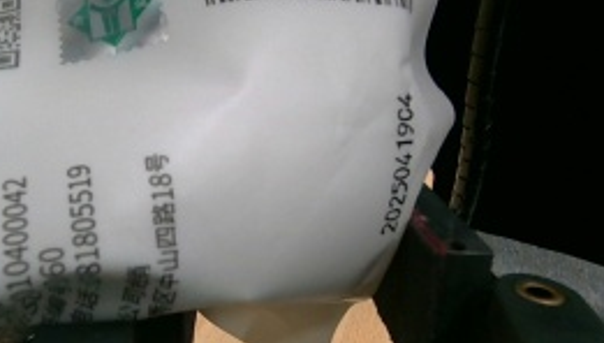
Q1. Nearer to camera: point (369, 320), or point (130, 75)?
A1. point (130, 75)

Q2. Has the pouch located at (91, 112) got more than 2.9 centimeters of space between it and the camera?
A2. yes

Q3. In the actual world, the pouch located at (91, 112) is how far from point (438, 302), in cm? A rough figure will do.
A3. 5

Q4. For this image, determine the depth of point (59, 45). I need it in cm. A rough figure will do.
A4. 6

